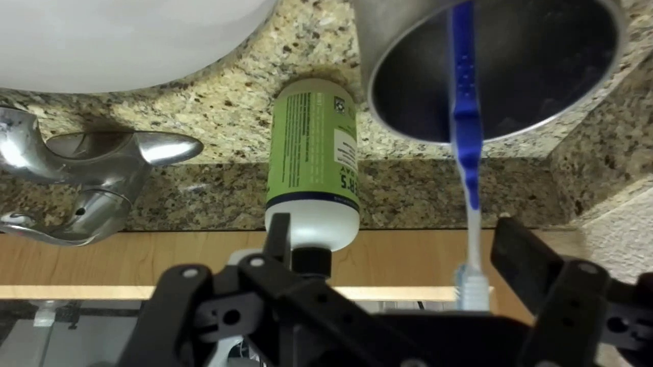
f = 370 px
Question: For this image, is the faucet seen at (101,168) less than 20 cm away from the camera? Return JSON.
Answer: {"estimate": false}

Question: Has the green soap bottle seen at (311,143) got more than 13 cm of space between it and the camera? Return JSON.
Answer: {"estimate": true}

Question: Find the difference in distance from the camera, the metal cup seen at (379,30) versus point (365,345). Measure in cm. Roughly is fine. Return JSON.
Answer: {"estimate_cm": 6}

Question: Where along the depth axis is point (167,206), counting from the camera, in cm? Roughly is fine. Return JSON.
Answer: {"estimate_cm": 42}

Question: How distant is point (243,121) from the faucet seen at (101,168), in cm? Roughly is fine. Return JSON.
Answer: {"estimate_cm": 14}

